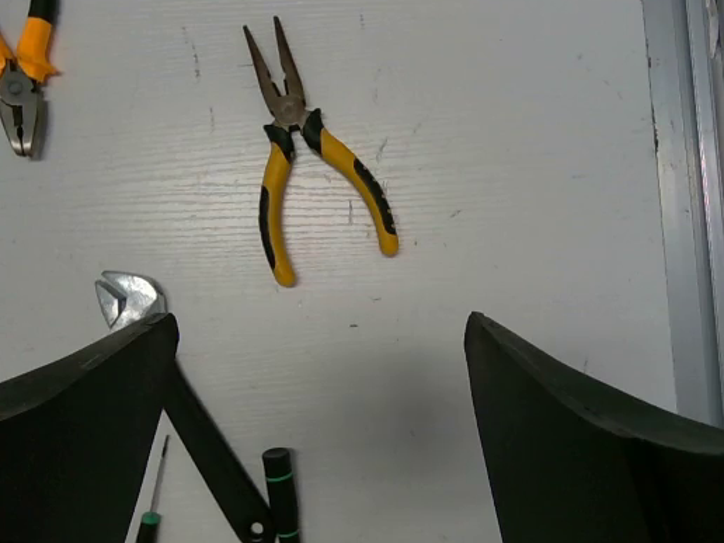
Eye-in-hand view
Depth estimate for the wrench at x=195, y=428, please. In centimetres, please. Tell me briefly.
Along the camera's viewing axis, the wrench at x=195, y=428 is 32.7 cm out.
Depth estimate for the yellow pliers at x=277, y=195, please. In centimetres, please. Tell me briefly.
Along the camera's viewing axis, the yellow pliers at x=277, y=195 is 32.3 cm out.
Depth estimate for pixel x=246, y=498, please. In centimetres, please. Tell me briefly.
Along the camera's viewing axis, pixel x=246, y=498 is 32.8 cm out.
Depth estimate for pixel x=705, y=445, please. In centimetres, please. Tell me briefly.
Along the camera's viewing axis, pixel x=705, y=445 is 6.7 cm out.
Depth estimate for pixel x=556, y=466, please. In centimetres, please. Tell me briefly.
Along the camera's viewing axis, pixel x=556, y=466 is 9.1 cm out.
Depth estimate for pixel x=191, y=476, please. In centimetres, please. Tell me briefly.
Along the camera's viewing axis, pixel x=191, y=476 is 33.3 cm out.
